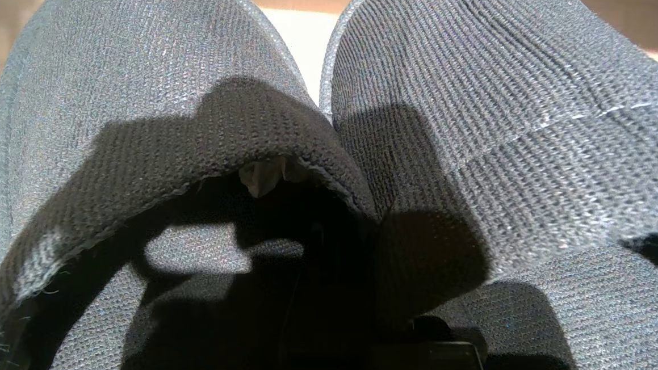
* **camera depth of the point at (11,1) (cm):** 53.8
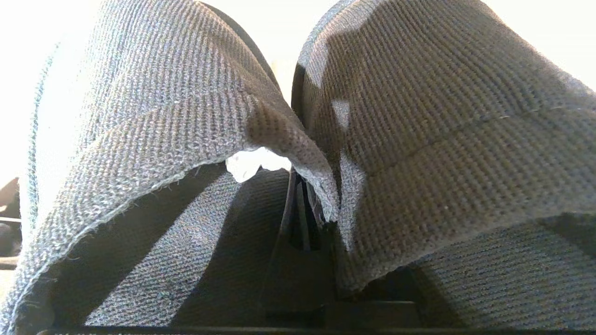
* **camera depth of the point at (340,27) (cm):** 12.4
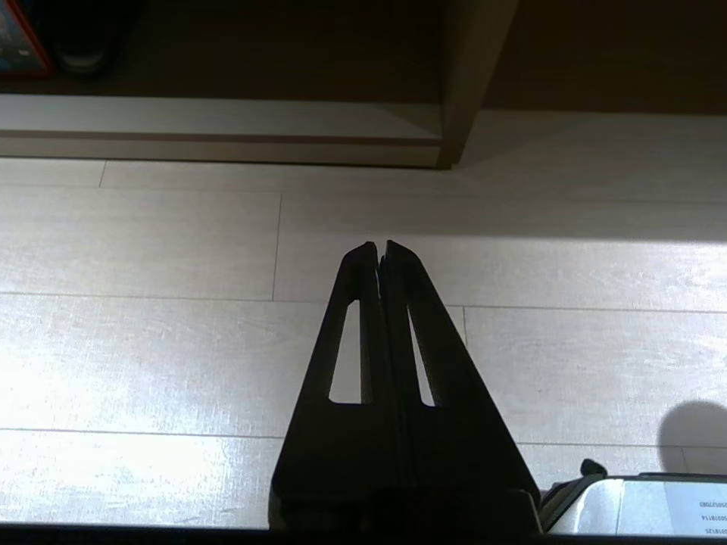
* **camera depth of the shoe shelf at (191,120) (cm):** 77.0
